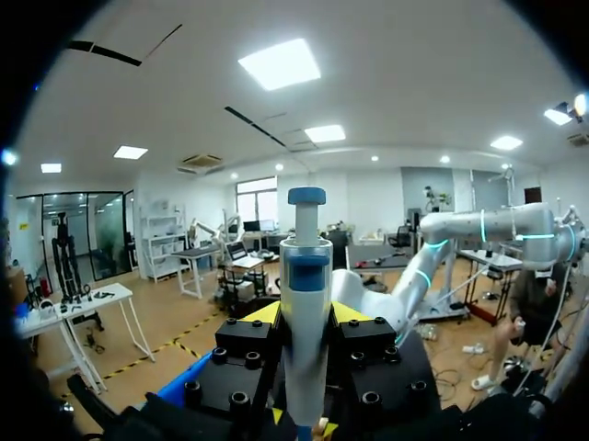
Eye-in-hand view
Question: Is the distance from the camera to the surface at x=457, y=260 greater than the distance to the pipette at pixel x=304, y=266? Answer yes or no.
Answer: yes

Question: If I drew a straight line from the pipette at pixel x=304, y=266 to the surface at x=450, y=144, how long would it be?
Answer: approx. 4360 millimeters

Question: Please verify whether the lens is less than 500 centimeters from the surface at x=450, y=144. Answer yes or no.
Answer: yes

